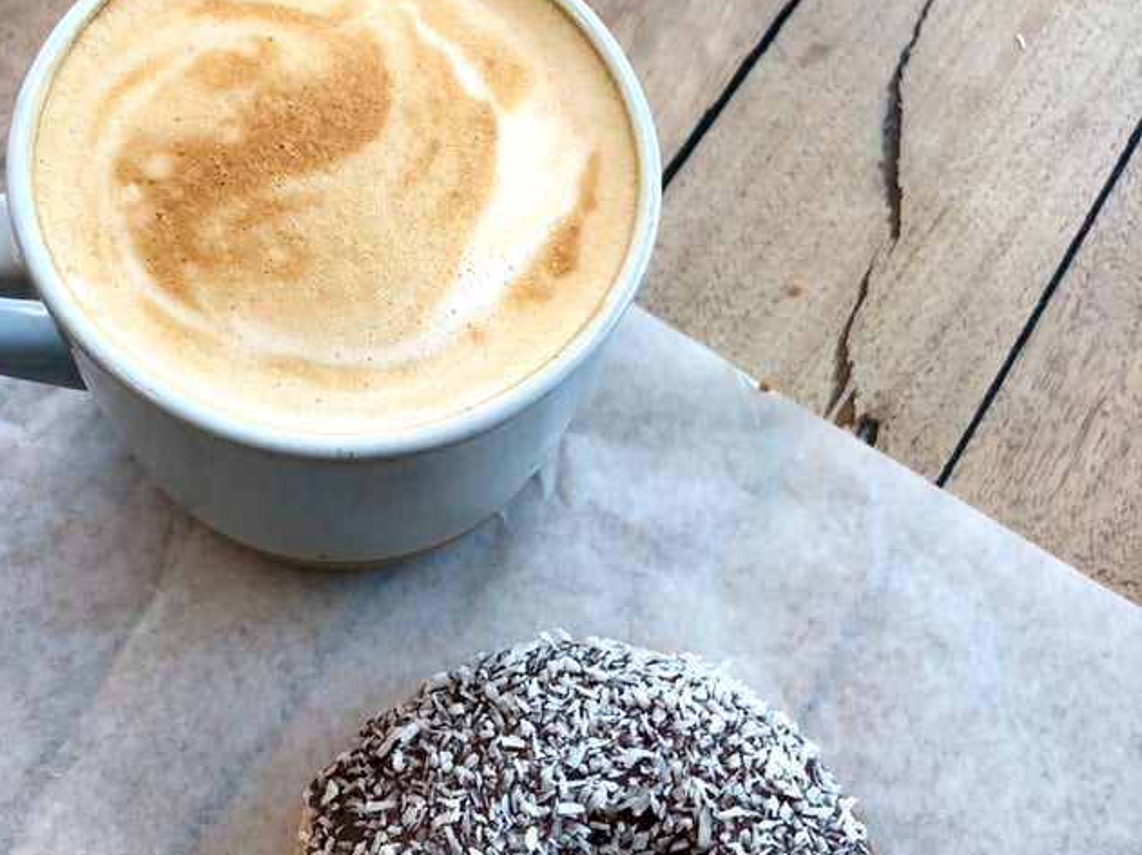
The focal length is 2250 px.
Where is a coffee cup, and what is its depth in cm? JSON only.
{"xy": [301, 227], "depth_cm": 33.0}
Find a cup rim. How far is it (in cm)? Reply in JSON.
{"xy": [251, 426], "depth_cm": 32.6}
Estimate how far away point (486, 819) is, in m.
0.36
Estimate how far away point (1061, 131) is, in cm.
44.1
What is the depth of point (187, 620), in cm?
39.9
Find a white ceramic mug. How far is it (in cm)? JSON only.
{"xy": [182, 439], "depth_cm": 33.5}
